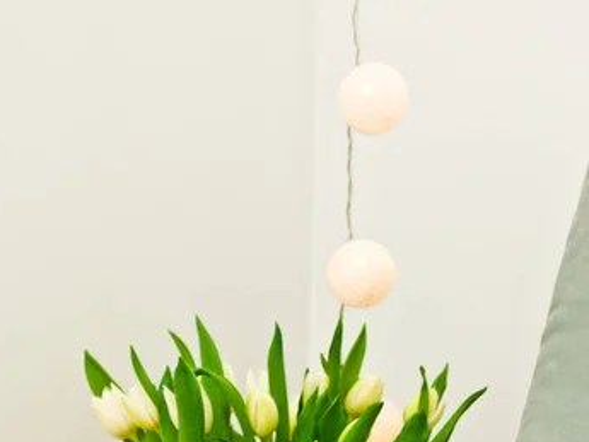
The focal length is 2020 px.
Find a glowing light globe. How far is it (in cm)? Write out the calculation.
Position in the image: (373, 98)
Edges: (364, 132), (381, 63)
Apparent span = sqrt((381 - 364)^2 + (132 - 63)^2) = 71 px
Physical span ≈ 6.4 cm
Distance = focal length * physical span / apparent span = 2020 * 6.4 / 71 = 182.1 cm
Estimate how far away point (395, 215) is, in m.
2.146
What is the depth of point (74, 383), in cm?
194.8
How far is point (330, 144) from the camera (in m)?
2.196
